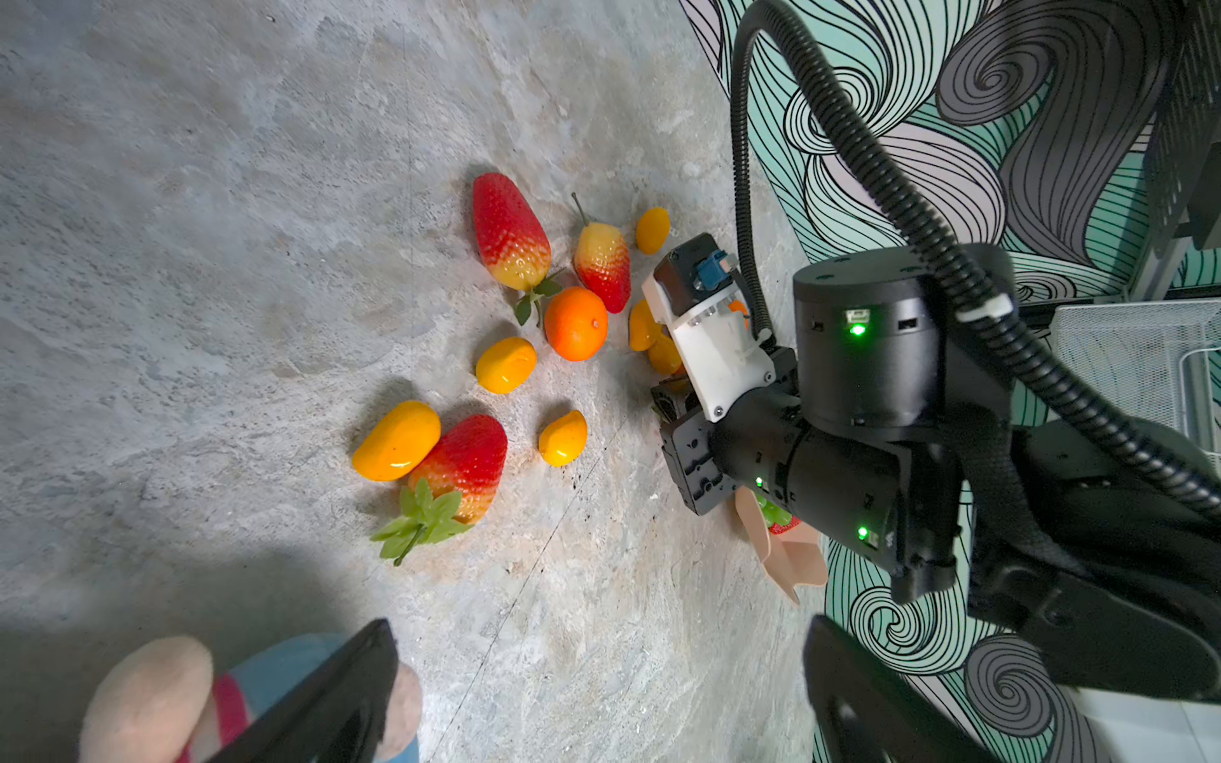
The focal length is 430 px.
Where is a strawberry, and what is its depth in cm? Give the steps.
Location: (600, 261)
Endpoints: (573, 258), (629, 255)
Apparent span = sqrt((629 - 573)^2 + (258 - 255)^2) = 56 px
Real span ≈ 3.8 cm
Distance from the camera = focal length * real span / apparent span = 430 * 3.8 / 56 = 29.2 cm
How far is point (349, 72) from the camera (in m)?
0.195
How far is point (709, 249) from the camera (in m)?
0.249
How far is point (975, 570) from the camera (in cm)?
14.9
